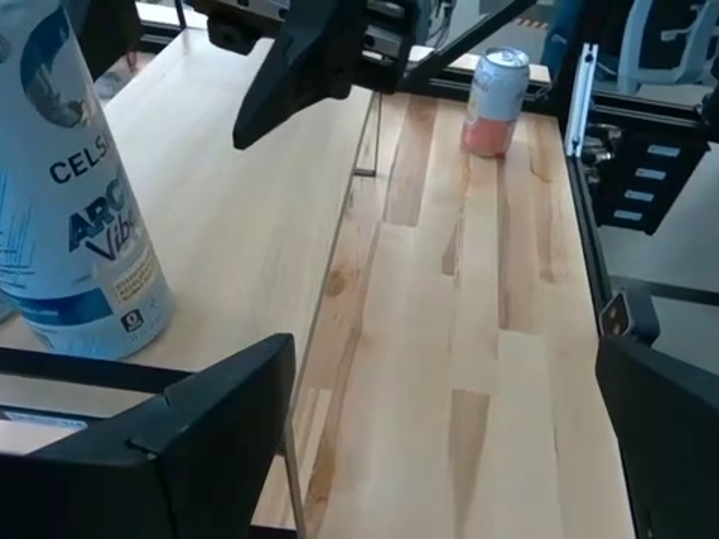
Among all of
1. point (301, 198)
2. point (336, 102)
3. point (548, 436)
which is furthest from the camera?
point (336, 102)

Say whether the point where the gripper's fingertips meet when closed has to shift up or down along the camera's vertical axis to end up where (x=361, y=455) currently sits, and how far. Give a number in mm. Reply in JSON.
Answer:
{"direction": "down", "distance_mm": 114}

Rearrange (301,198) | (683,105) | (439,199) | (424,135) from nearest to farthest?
(301,198)
(439,199)
(424,135)
(683,105)

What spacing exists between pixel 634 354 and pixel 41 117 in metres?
0.176

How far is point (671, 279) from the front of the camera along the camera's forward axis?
1.644 meters

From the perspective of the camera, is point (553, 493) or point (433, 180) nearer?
point (553, 493)

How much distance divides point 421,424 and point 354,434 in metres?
0.052

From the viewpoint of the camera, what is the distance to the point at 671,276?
165.6 centimetres

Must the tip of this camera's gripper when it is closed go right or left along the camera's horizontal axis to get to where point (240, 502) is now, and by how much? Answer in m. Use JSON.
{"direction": "left", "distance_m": 0.041}

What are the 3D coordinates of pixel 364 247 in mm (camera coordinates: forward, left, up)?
(499, -7, 22)

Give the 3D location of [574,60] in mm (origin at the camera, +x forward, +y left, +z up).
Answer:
(653, -301, 293)

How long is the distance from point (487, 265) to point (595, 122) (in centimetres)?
38.9

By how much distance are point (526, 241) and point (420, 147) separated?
0.204 metres

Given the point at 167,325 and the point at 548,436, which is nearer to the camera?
the point at 167,325

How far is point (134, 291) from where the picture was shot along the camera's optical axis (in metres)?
0.212

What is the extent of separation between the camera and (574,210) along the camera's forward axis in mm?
556

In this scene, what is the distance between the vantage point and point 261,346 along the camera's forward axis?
0.100 meters

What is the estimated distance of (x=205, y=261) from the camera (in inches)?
10.87

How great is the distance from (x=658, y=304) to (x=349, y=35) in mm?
1708

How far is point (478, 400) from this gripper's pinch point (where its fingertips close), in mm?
296

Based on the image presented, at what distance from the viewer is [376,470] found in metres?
0.342

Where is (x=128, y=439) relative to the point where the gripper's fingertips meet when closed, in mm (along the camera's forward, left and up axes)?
(-44, 50, -2)

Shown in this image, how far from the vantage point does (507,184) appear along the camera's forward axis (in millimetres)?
587

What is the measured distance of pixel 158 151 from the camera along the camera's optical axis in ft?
1.139

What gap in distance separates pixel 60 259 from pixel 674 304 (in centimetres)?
182.8

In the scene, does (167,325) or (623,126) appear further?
(623,126)

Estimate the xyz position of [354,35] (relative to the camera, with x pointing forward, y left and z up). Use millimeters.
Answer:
(217, 2, 104)
